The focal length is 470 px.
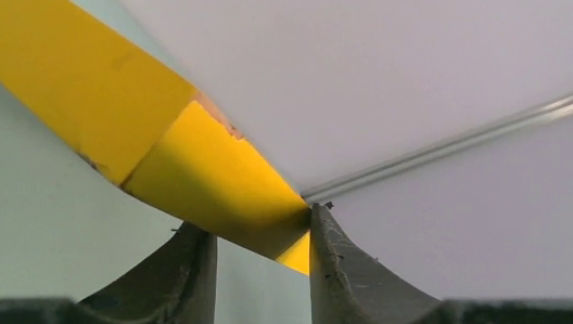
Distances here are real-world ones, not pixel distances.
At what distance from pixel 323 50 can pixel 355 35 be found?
53mm

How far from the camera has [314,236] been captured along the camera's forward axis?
11.9 cm

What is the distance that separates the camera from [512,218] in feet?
2.936

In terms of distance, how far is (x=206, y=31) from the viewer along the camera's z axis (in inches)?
26.45

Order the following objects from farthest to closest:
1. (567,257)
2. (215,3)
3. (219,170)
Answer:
1. (567,257)
2. (215,3)
3. (219,170)

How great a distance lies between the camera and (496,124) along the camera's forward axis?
3.145 feet

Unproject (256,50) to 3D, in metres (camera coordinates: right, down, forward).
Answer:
(-0.046, -0.171, 0.713)

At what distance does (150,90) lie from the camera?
0.084 metres

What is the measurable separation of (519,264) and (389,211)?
0.266 metres

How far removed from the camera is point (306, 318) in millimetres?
843

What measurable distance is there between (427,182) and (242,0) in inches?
22.58

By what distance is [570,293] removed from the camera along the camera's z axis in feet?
2.626

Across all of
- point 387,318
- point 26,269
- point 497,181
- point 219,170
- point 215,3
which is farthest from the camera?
point 497,181

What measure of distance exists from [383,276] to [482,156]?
968 millimetres

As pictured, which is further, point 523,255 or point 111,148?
point 523,255

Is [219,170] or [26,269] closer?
[219,170]

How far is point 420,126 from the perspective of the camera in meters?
0.934

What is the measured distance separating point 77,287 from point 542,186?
840mm

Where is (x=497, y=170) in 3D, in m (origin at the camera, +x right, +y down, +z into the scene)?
(0.426, 0.017, 0.948)

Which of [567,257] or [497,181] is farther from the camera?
[497,181]

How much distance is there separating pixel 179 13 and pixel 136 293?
619mm

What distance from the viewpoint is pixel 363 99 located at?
2.754ft

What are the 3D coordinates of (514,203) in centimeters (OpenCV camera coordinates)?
(44.0, 8.0, 90.6)
